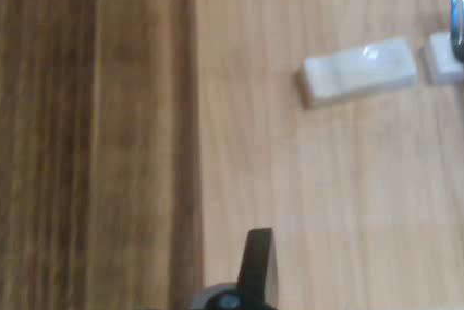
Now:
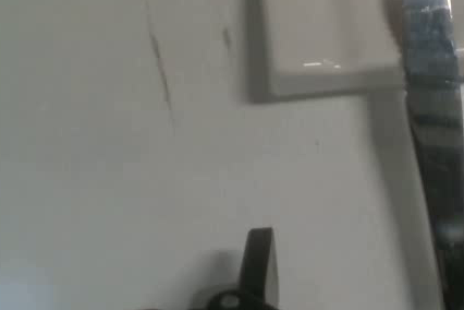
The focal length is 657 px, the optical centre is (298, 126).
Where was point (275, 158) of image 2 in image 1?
out of view
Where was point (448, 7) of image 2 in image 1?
out of view
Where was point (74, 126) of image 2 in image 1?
out of view
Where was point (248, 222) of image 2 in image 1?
out of view
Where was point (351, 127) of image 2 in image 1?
out of view
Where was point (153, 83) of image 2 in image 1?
out of view
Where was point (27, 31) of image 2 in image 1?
out of view
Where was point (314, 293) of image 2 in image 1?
out of view
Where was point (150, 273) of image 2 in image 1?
out of view
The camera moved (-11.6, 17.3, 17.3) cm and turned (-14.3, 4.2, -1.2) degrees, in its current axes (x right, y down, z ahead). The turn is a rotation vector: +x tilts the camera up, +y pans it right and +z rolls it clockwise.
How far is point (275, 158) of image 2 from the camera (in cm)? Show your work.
In image 1: out of view, so can't triangulate
Depth by eye: about 20.5 cm
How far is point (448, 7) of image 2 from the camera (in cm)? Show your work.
In image 1: out of view, so can't triangulate
Depth by eye: about 20.1 cm
